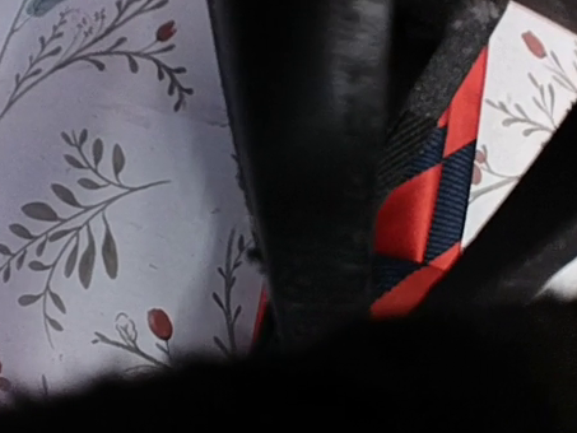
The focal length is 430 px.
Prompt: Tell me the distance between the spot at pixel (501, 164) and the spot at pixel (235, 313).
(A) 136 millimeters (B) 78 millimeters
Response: B

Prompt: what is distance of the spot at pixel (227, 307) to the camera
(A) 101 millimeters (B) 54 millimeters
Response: A

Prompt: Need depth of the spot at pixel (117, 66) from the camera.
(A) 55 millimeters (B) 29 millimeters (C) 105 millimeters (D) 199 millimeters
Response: C

